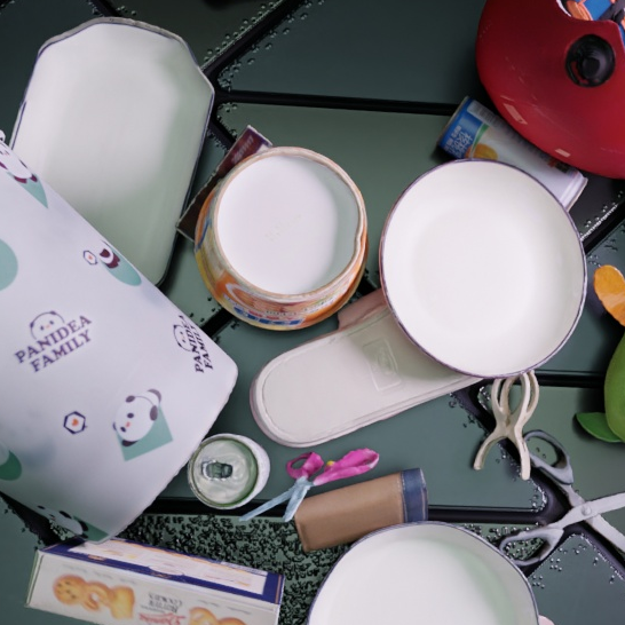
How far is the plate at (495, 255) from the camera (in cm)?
91.0
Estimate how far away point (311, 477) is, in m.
0.875
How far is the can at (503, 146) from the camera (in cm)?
95.7
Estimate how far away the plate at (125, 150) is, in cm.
93.3
